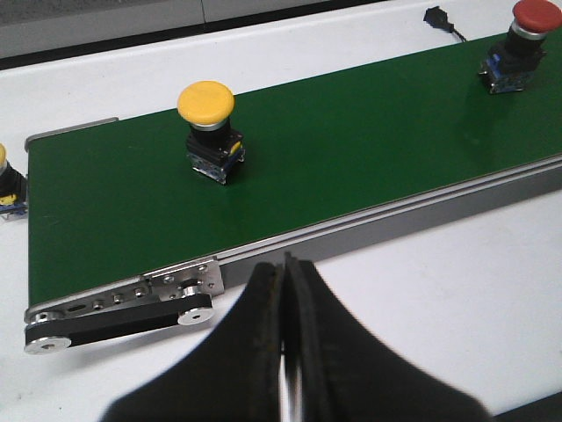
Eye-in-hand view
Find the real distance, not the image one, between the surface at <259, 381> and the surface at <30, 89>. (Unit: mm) 533
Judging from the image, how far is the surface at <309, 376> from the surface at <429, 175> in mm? 297
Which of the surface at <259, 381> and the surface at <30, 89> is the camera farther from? surface at <30, 89>
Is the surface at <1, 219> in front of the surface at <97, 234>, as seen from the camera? Nope
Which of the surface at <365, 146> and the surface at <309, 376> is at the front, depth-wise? surface at <309, 376>
